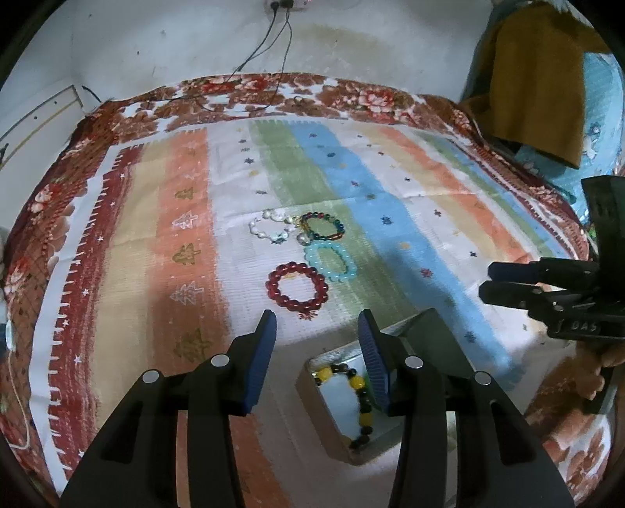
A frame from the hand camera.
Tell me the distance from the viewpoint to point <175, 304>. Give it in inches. Roughly 9.5 inches
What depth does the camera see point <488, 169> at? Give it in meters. Roughly 0.764 meters
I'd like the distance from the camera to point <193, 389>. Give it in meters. Roughly 0.062 meters
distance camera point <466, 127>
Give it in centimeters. Roughly 95.2 centimeters
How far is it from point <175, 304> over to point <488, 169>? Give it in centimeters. Roughly 111.1 centimeters
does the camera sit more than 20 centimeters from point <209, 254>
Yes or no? Yes
